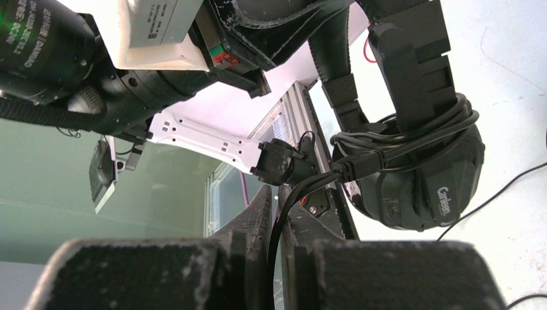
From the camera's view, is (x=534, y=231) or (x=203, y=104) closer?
(x=534, y=231)

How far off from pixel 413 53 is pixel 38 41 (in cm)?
17.5

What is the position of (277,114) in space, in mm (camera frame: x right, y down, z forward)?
(3, -120, 823)

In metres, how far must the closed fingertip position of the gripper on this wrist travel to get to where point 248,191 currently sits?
0.693

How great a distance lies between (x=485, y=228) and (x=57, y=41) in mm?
433

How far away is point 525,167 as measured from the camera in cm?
31.6

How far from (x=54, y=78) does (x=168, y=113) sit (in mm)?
330

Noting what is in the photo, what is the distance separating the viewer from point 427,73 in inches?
4.87

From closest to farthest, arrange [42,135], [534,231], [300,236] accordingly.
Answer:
[300,236] → [534,231] → [42,135]

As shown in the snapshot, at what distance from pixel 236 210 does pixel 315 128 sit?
0.369 m

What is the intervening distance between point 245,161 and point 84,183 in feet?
3.900

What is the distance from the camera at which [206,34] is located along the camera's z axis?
0.429 ft

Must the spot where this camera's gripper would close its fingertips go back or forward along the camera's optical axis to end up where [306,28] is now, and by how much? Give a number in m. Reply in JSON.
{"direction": "forward", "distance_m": 0.054}

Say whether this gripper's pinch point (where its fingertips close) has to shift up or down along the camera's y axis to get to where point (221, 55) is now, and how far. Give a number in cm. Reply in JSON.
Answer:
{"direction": "up", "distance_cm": 6.6}

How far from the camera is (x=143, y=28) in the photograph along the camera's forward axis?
95 millimetres

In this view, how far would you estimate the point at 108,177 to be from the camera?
683 millimetres

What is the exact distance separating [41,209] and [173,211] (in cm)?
62.4

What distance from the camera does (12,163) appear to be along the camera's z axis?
3.832ft

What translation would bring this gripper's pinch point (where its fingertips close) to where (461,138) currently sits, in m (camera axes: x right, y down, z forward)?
(0.106, -0.027, 0.007)

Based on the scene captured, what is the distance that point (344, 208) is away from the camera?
0.522m

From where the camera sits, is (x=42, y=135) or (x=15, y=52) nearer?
(x=15, y=52)

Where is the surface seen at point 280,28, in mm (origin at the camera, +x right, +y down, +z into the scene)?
(3, -86, 187)

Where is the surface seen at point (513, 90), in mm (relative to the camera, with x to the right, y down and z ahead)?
(302, -83, 349)

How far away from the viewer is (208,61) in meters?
0.141

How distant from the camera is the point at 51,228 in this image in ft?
4.795

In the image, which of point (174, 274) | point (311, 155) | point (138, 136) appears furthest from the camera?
point (311, 155)
